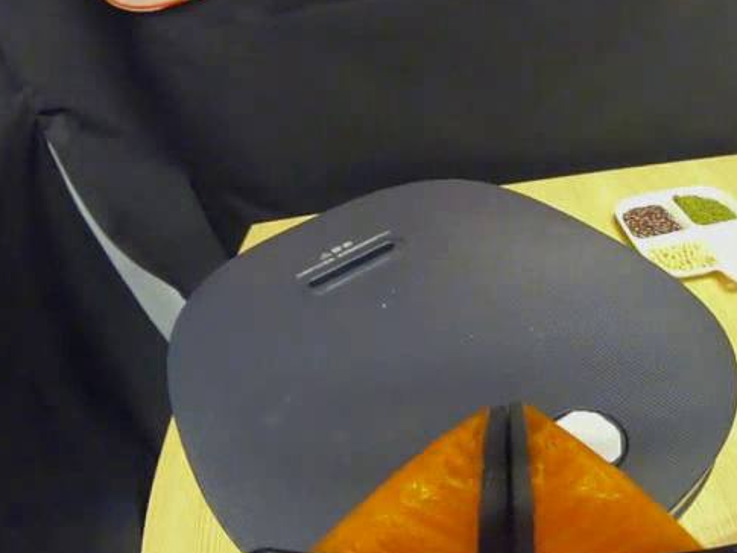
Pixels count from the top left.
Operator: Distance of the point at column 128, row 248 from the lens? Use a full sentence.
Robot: The estimated depth of the point at column 128, row 248 from the camera is 94.1 cm.
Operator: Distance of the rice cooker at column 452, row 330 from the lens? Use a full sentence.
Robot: The estimated depth of the rice cooker at column 452, row 330 from the camera is 19.4 cm.
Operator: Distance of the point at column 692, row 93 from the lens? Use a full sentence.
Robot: The estimated depth of the point at column 692, row 93 from the camera is 52.4 cm.
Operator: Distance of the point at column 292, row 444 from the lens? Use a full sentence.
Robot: The estimated depth of the point at column 292, row 444 from the camera is 17.1 cm.
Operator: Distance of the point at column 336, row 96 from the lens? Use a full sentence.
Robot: The estimated depth of the point at column 336, row 96 from the camera is 63.0 cm.
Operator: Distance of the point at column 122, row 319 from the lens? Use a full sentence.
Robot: The estimated depth of the point at column 122, row 319 from the camera is 89.7 cm.
